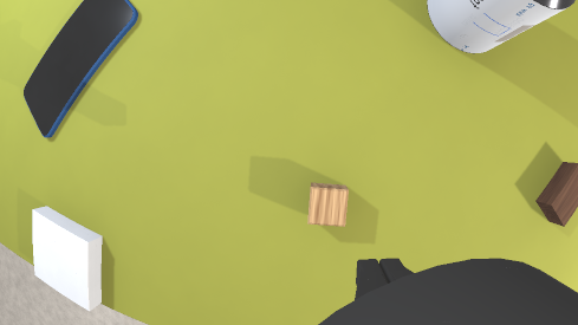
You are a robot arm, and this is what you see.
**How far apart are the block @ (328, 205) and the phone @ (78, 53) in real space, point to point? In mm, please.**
267 millimeters

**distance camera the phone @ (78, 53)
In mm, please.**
233 millimeters

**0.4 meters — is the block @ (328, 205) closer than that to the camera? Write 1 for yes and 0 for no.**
1

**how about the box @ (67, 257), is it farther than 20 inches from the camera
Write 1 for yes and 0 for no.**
0

